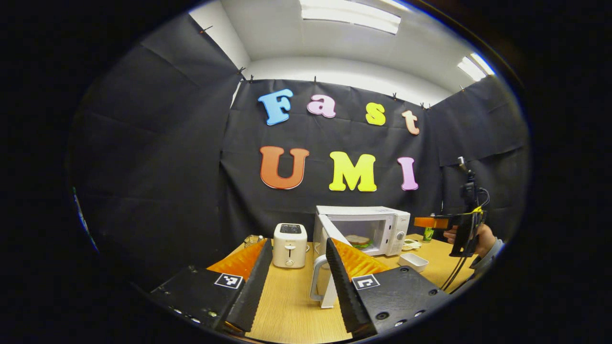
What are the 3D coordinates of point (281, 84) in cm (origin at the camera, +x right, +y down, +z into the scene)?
(-17.8, -83.8, 103.8)

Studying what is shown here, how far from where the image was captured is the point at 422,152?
101.0 centimetres

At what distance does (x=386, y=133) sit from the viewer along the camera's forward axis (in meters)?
1.052

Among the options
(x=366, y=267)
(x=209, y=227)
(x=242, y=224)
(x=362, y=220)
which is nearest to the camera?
(x=366, y=267)

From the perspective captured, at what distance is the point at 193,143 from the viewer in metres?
0.643

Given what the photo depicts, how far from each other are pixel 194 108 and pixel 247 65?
3.115 ft

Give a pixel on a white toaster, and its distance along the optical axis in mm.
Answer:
[290,244], 466 mm

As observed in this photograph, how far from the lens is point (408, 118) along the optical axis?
41.86 inches

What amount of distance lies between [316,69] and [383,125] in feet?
2.850

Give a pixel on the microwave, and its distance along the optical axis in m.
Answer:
(377,224), 0.608 m

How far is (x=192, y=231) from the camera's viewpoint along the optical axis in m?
0.602

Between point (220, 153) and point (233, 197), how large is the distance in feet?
1.088

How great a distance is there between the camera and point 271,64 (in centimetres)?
112.1

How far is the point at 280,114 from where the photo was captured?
1000 millimetres

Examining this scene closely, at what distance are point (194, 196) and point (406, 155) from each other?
146.5 cm

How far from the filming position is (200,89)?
59.9 centimetres

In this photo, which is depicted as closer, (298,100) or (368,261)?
(368,261)

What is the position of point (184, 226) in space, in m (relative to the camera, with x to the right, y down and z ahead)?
(-0.605, 0.298, 0.560)

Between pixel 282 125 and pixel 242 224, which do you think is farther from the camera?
pixel 282 125

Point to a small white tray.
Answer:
(415, 261)
